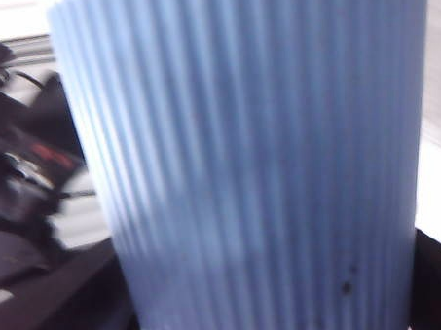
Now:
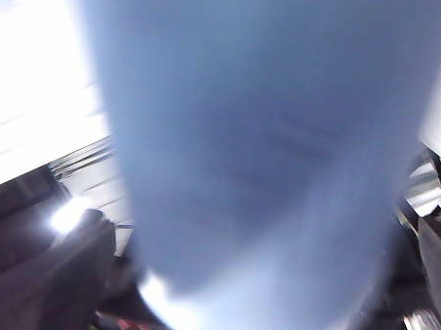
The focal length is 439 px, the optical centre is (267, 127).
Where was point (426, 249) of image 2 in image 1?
on the gripper
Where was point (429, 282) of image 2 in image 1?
on the gripper
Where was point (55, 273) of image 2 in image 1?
on the gripper
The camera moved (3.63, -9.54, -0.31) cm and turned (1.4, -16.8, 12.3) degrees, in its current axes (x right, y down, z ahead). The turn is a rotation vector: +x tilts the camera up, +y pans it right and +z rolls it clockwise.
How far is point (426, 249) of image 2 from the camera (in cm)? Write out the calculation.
In image 1: it moves with the camera, so can't triangulate
Depth by eye ≈ 10.8 cm
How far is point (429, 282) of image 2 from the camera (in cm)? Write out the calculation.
In image 1: it moves with the camera, so can't triangulate
Depth by eye ≈ 10.7 cm
